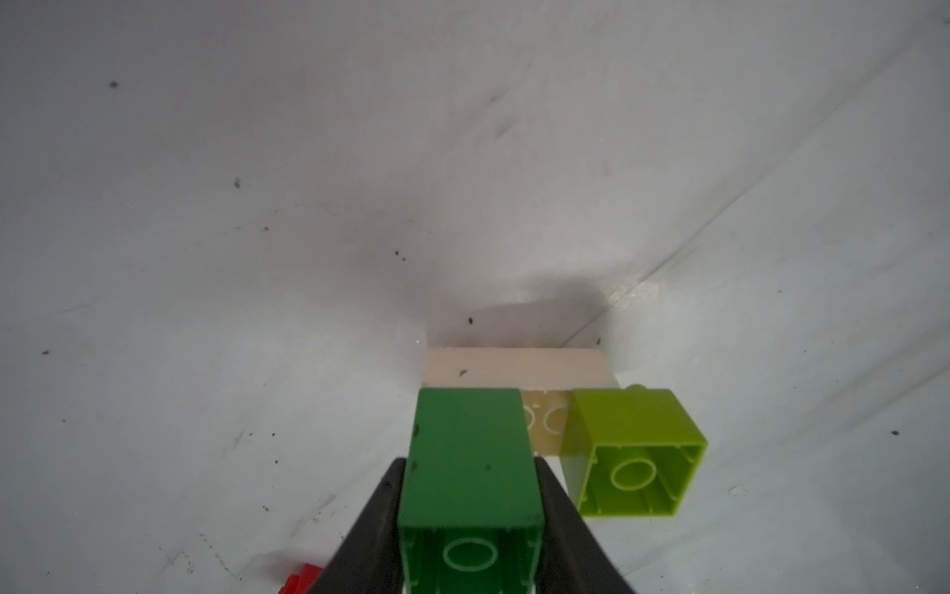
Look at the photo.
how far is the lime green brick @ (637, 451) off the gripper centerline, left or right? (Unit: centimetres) right 4.7 centimetres
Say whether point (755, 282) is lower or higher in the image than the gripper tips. higher
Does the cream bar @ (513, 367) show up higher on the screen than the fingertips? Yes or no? yes
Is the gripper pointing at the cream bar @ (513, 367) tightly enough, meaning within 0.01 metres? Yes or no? no
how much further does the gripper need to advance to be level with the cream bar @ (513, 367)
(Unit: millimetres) approximately 29 millimetres
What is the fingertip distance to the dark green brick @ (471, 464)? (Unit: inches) approximately 0.6 inches
